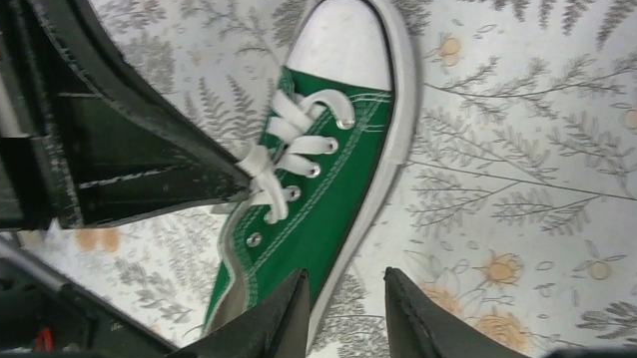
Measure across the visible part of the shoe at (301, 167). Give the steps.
True span ≈ 8.3 cm
Opposite edges: (253, 145), (382, 204)
Apparent span = √((382 - 253)² + (204 - 145)²) = 142 px
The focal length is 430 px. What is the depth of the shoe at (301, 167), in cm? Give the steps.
Distance from the camera = focal length · true span / apparent span = 430 · 8.3 / 142 = 25.1 cm
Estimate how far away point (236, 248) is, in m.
0.247
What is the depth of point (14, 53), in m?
0.143
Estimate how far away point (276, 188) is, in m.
0.242
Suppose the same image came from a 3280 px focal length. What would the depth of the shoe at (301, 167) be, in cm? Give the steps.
Distance from the camera = focal length · true span / apparent span = 3280 · 8.3 / 142 = 191.7 cm
